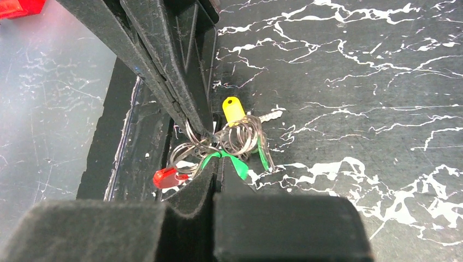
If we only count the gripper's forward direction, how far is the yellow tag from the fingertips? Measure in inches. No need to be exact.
around 4 inches
